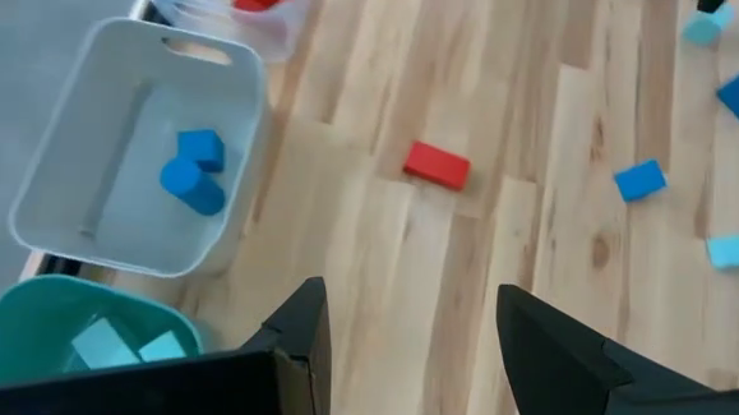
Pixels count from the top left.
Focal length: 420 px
Input: If this photo were mirrored left to right, would the part of the teal bin seen at (51,307) end up on the right half?
Output: yes
Input: To find the teal bin seen at (51,307) in a copy of this photo flipped top-to-bottom, should you look on the right or left?
Output: left
Input: Should a centred tool travel away from or towards the right side of the frame to grab the blue round block seen at (186,183)?
Output: away from
